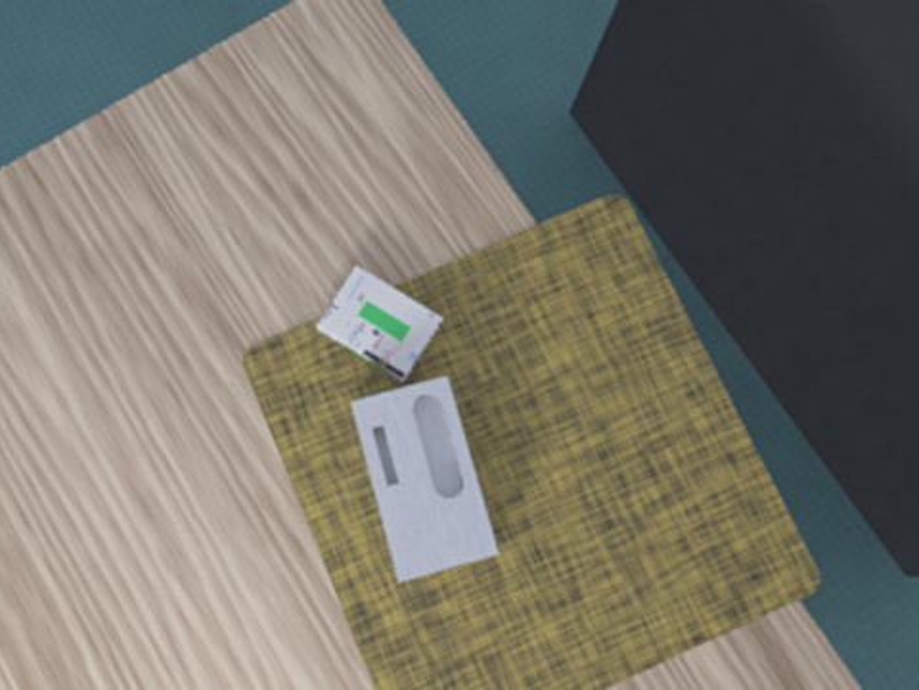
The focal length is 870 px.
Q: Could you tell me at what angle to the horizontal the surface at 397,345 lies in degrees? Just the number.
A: 0
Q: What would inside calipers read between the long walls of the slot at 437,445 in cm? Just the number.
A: 1.8
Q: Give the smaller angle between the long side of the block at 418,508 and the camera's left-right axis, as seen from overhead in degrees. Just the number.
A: 74
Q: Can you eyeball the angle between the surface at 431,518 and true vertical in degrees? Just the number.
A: 90
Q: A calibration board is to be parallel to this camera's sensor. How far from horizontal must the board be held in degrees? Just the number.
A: 12
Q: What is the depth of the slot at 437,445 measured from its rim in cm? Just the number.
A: 1.1
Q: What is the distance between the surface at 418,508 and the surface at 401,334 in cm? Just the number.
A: 11.4
